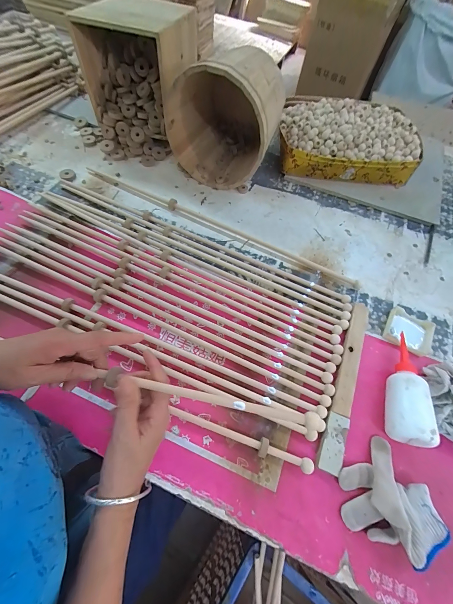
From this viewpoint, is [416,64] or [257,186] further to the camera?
[416,64]

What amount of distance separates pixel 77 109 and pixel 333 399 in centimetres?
100.7

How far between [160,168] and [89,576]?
73.8 cm

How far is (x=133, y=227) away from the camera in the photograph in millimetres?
533

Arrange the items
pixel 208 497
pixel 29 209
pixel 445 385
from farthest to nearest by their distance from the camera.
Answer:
pixel 29 209, pixel 445 385, pixel 208 497

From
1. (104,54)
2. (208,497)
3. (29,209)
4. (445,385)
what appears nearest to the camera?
(208,497)

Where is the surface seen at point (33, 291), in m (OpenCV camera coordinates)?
(-0.354, -0.020, 0.448)

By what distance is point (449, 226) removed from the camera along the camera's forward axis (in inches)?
23.53

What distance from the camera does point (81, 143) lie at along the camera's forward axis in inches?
26.24

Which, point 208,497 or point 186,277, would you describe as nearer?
point 208,497

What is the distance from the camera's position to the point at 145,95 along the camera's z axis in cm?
61.7

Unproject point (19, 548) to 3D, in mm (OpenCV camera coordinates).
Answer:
(-157, 187, 186)

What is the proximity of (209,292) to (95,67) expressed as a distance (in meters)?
0.671

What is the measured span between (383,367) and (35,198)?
2.668 ft

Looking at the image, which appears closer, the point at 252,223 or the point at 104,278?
the point at 104,278

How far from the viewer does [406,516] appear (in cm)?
30.0

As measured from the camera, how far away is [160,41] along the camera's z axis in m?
0.486

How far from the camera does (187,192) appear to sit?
0.610 meters

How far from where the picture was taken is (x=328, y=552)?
0.316 metres

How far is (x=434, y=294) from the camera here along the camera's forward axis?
508 mm

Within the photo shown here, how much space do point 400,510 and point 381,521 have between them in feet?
0.150

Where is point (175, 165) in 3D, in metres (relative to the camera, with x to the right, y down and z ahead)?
(-0.135, -0.362, 0.647)

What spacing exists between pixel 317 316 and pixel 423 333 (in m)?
0.205
